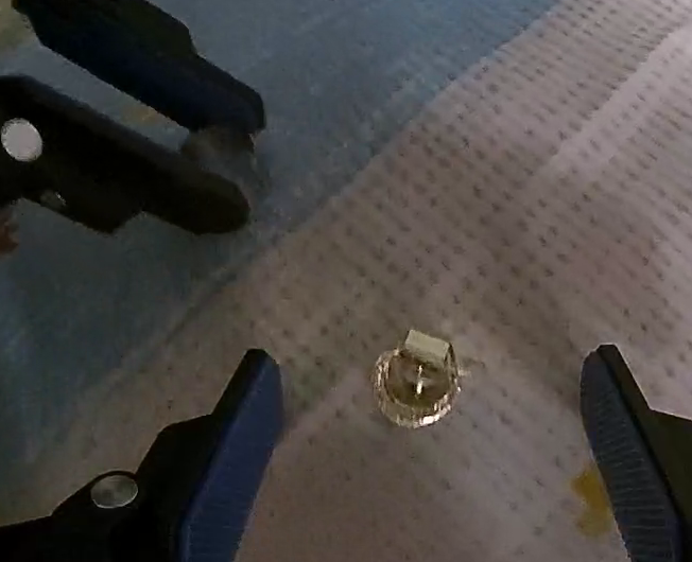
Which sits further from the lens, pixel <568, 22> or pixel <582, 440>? Pixel <568, 22>.
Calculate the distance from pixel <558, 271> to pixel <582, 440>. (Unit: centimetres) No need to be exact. 3 centimetres.
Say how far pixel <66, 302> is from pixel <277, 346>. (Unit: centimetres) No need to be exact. 5 centimetres.
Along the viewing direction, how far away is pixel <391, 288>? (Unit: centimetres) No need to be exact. 13 centimetres.
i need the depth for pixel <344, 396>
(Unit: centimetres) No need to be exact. 12 centimetres.
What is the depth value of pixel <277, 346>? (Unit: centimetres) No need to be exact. 13 centimetres.
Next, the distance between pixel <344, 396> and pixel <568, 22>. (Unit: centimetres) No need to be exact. 11 centimetres.
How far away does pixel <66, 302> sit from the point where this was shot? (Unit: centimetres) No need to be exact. 14 centimetres.
